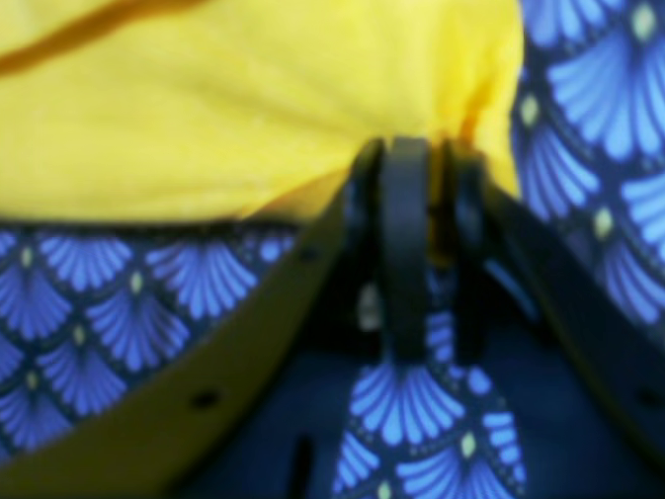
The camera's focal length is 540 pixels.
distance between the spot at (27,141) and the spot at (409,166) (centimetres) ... 10.8
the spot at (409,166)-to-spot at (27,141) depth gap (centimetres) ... 5.9
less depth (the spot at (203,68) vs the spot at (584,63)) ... spot at (584,63)
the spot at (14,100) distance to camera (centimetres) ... 15.2
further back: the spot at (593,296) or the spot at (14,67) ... spot at (14,67)
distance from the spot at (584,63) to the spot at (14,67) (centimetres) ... 13.8
